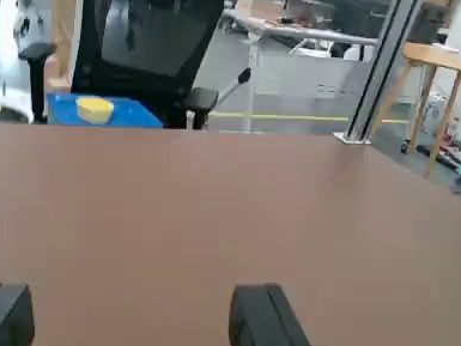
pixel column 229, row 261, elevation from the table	0.00 metres.
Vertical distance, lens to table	0.34 metres.
